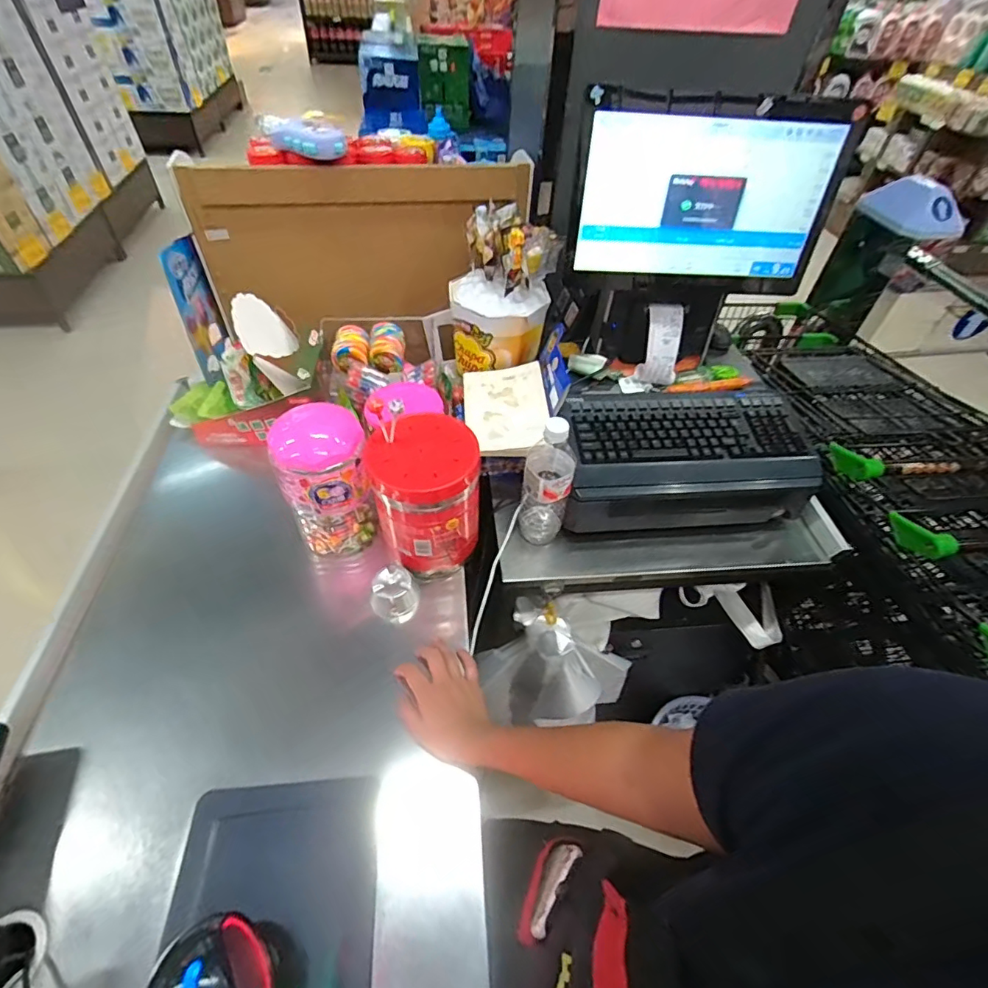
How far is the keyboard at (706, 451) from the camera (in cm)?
84.6
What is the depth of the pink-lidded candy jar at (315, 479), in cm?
76.3
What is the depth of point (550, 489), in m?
0.732
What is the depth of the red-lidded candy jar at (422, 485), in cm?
74.6
